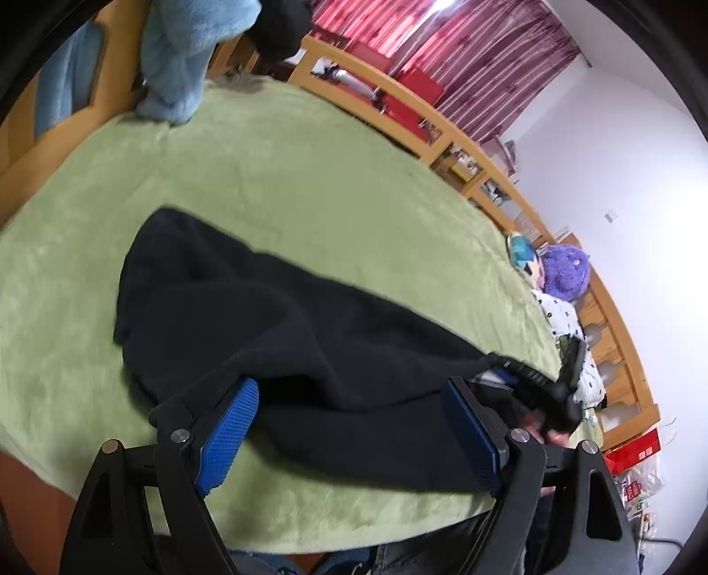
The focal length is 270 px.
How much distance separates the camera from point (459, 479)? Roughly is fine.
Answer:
Approx. 29 centimeters
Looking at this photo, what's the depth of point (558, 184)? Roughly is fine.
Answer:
Approx. 154 centimeters
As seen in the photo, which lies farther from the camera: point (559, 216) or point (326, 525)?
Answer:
Point (559, 216)
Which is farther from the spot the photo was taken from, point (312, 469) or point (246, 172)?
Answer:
Point (246, 172)
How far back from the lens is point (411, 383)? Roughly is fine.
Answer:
Approx. 32 centimeters
